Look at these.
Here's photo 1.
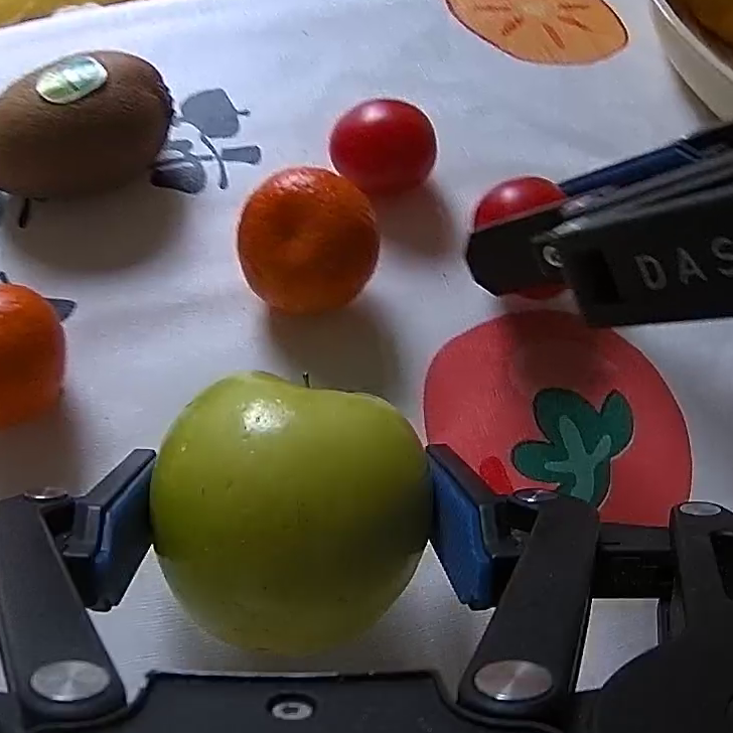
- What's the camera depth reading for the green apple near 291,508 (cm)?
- 11 cm.
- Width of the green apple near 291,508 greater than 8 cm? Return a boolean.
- False
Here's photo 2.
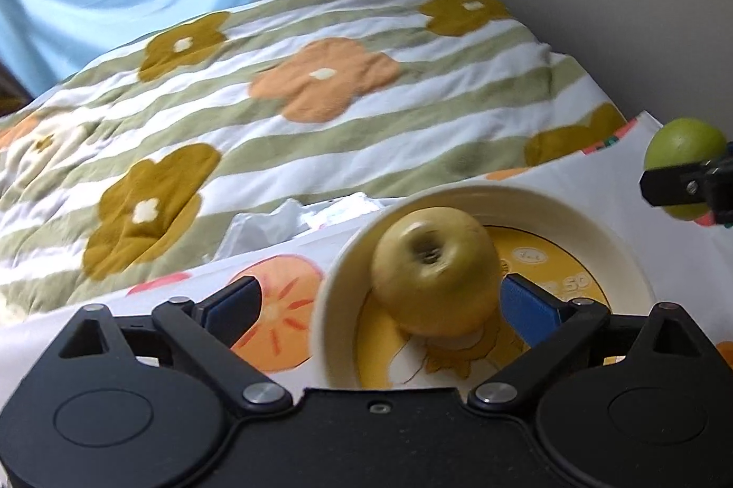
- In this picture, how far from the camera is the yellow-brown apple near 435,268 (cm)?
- 19 cm.
